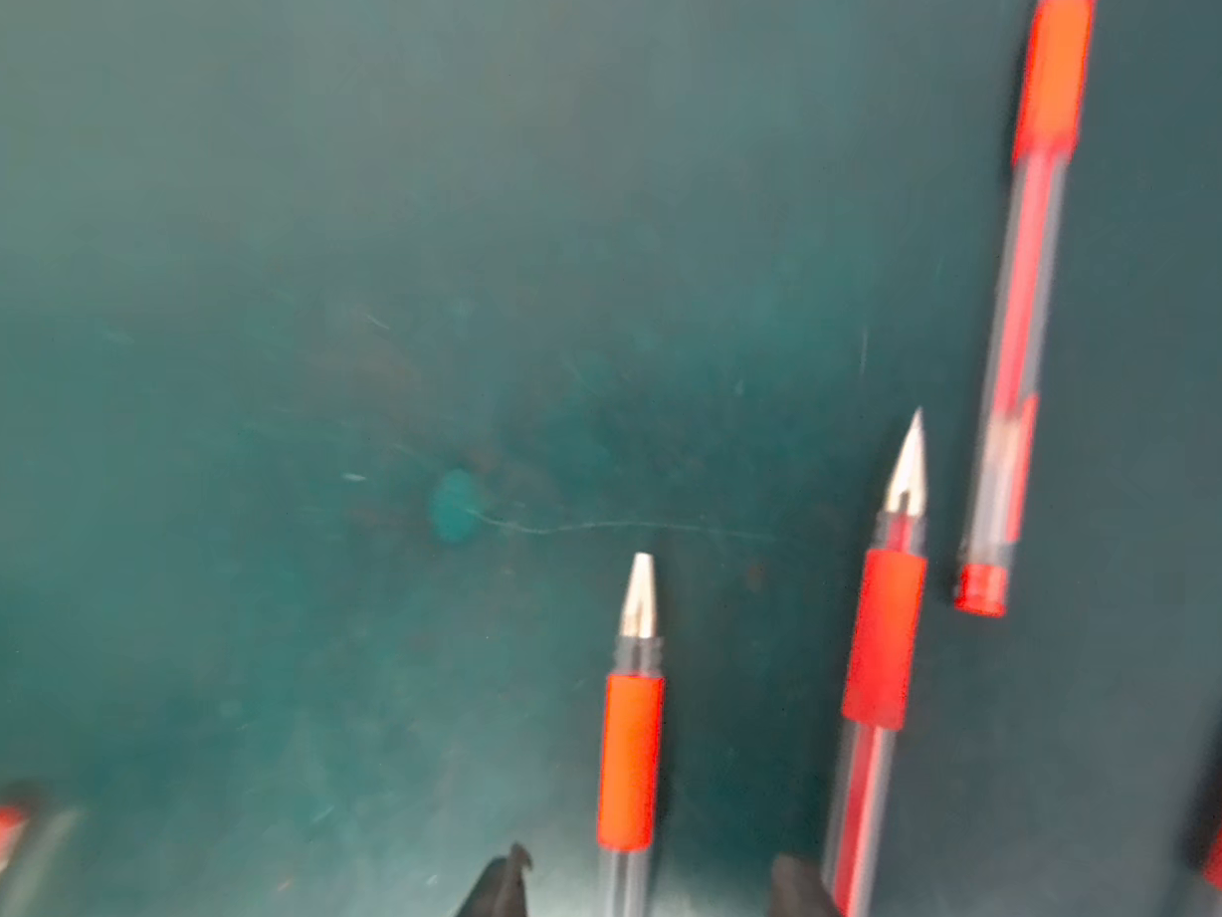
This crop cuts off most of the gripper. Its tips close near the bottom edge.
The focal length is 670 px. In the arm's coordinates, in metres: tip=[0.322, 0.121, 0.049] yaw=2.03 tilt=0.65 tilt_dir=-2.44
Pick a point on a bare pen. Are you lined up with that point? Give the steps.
Bare pen: pixel (632, 753)
Spot straight below the gripper: (674, 826)
Gap right in the picture ~ -0.008 m
Gap up in the picture ~ 0.014 m
Picture right, in the arm's axes = (cos(yaw), sin(yaw)) = (cos(2.03), sin(2.03)) = (-0.443, 0.896)
Picture up, in the arm's axes = (-sin(yaw), cos(yaw)) = (-0.896, -0.443)
Move = gap right * picture right + gap up * picture up = -0.008 * (-0.443, 0.896) + 0.014 * (-0.896, -0.443) = (-0.009, -0.013) m
New position = tip + move = (0.322, 0.121) + (-0.009, -0.013) = (0.313, 0.108) m
Distance to move = sqrt((-0.009)**2 + (-0.013)**2) = 0.016 m
Lined up (within 0.02 m)? 0.016 < 0.02, so yes
